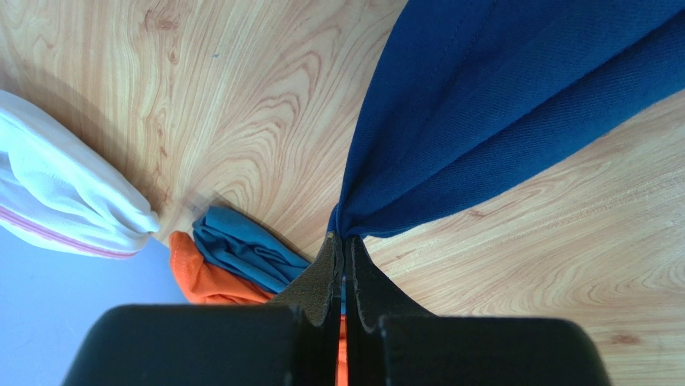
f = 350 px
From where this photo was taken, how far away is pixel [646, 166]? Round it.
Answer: 15 cm
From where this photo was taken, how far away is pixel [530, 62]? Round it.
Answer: 13 cm
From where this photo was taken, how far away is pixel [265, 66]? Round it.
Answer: 19 cm
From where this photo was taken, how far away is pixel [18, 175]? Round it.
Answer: 26 cm
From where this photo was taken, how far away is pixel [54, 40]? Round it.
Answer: 24 cm
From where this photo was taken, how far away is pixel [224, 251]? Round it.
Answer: 29 cm
